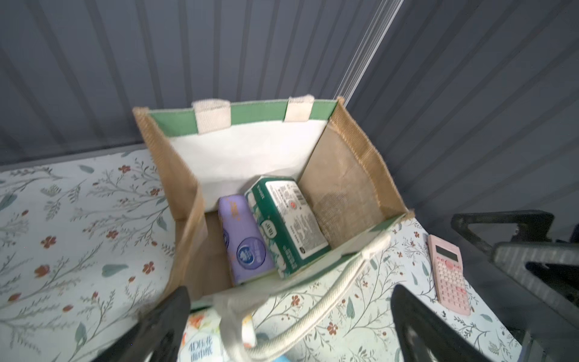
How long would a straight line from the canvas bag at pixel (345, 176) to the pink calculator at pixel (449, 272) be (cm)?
Best guess: 39.9 centimetres.

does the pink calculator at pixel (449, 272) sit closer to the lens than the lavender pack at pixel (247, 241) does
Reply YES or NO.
NO

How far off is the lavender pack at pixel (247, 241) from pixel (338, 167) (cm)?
Estimated: 17.2 centimetres.

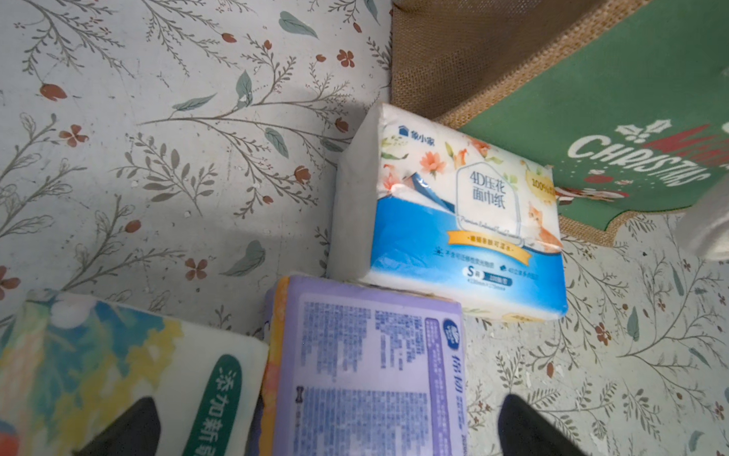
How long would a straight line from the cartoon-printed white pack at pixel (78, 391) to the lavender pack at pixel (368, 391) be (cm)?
Best guess: 10.4 centimetres.

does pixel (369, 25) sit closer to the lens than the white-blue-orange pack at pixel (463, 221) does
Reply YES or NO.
NO

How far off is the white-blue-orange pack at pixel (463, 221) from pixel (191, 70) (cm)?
Estimated: 18.8 centimetres.

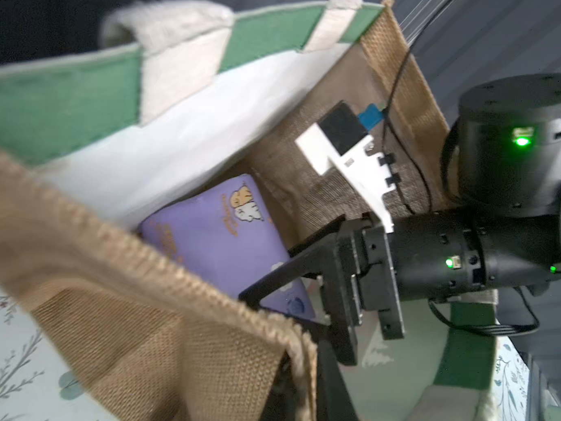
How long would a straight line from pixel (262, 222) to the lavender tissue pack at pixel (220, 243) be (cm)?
Best guess: 3.9 centimetres.

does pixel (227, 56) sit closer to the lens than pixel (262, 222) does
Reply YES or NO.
YES

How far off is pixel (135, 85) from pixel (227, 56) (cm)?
Estimated: 3.6 centimetres.

